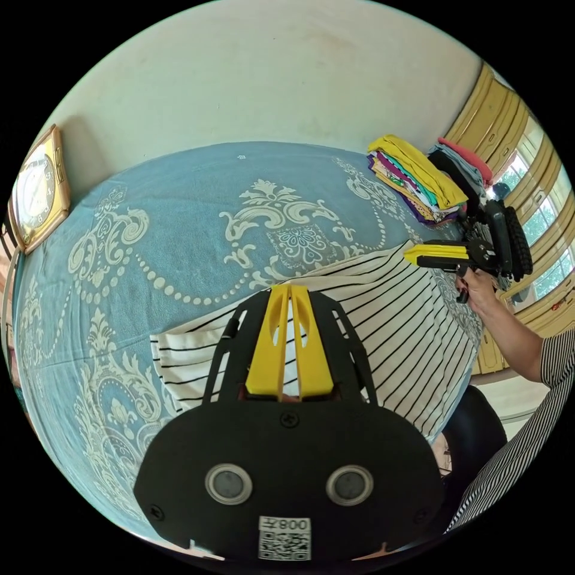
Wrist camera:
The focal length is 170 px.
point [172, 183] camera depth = 38.7 cm
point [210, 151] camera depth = 48.6 cm
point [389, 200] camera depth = 63.1 cm
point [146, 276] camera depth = 27.9 cm
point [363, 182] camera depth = 63.6 cm
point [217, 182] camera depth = 42.1 cm
